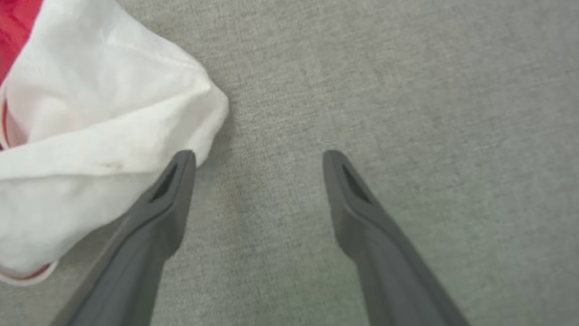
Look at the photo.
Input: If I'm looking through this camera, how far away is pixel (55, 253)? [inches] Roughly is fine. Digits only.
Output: 4
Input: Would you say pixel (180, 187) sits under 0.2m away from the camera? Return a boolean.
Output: True
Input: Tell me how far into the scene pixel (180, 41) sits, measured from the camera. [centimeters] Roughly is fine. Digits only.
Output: 15
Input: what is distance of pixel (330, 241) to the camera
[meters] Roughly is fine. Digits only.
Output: 0.14
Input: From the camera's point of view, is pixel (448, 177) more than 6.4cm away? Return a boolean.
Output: True
